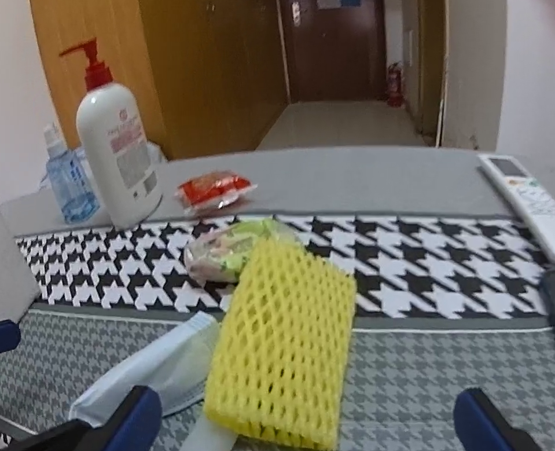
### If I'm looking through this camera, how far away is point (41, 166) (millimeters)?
1368 millimeters

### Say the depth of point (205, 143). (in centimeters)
179.9 centimeters

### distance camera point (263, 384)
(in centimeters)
14.2 centimeters

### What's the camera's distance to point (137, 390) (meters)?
0.097 meters

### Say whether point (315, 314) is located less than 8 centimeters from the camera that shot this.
no

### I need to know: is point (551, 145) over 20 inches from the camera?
yes

